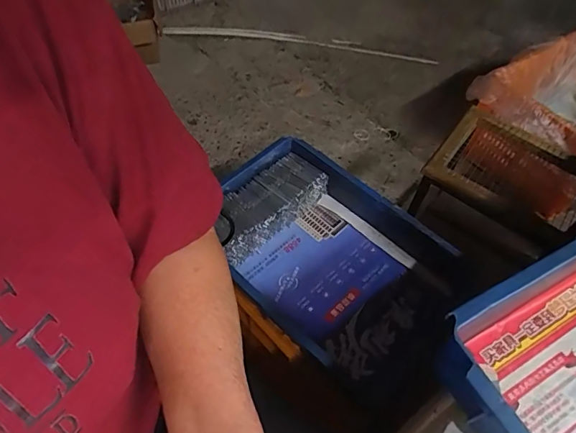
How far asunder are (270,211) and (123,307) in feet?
1.597

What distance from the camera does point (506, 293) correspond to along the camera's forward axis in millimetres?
353

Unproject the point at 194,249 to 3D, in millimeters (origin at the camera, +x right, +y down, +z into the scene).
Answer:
(-68, 24, 319)

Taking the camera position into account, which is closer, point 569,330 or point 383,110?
point 569,330

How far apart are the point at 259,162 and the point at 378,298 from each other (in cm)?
31.1

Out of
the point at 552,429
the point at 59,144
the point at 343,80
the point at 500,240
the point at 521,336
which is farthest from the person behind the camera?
the point at 343,80

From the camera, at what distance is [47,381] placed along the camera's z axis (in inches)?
8.37

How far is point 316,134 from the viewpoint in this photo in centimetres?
125.4

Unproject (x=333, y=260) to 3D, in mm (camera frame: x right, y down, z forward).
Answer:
(78, 75, 751)

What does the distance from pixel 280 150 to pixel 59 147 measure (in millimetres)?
627

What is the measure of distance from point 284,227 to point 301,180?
0.295 feet

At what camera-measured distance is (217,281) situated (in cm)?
32.1

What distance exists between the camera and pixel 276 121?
127.1cm

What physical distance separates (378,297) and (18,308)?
600mm

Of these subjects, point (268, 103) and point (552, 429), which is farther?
point (268, 103)

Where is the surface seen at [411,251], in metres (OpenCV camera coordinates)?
(0.211, 0.060, 0.755)

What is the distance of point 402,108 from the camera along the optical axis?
128.6cm

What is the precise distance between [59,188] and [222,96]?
1.161 m

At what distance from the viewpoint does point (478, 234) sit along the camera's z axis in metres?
1.034

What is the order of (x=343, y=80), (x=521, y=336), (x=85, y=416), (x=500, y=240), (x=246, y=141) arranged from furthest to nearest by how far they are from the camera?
(x=343, y=80) → (x=246, y=141) → (x=500, y=240) → (x=521, y=336) → (x=85, y=416)

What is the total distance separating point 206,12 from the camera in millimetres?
1483

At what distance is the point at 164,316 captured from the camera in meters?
0.300

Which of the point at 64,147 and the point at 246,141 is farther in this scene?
the point at 246,141
